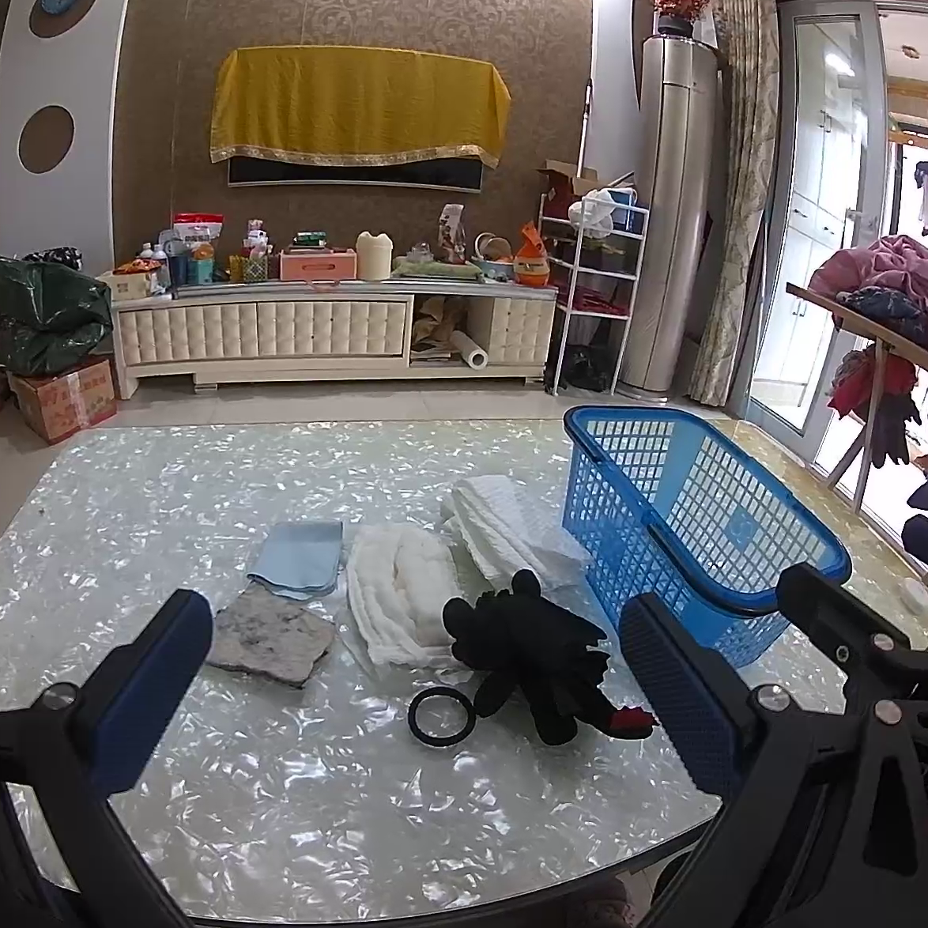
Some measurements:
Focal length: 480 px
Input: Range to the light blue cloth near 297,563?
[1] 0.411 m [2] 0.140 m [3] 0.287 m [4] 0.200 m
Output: 1
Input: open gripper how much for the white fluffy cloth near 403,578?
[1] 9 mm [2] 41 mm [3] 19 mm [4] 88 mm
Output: 4
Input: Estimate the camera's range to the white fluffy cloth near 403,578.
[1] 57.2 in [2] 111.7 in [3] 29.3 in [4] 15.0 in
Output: 4
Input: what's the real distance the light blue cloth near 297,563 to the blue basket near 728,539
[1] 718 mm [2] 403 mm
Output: 2
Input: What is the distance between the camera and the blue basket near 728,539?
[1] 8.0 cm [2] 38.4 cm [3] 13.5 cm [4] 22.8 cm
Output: 2
